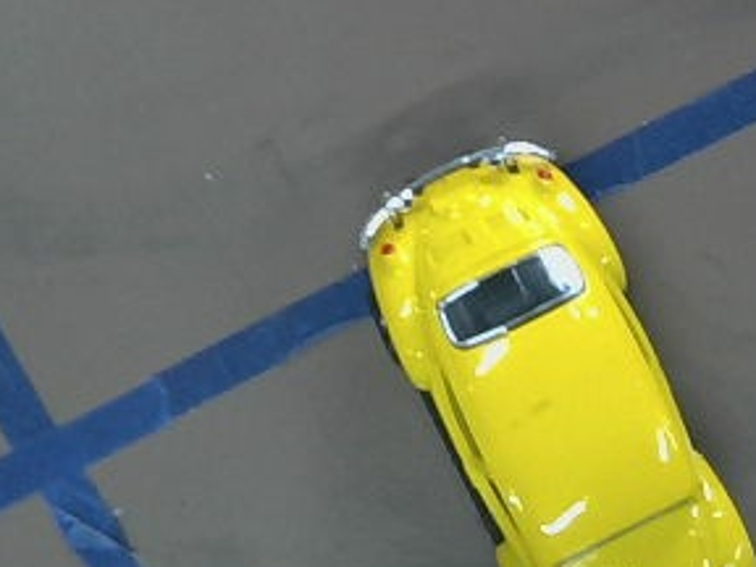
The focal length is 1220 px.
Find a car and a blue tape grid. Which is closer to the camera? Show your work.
Car: at (502, 311), depth: about 21.9 cm
Blue tape grid: at (59, 450), depth: about 24.7 cm
Comparison: 21.9 < 24.7
Closer to the camera: car
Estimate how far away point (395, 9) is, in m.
0.240
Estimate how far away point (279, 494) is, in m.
0.252
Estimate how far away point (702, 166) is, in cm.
25.0
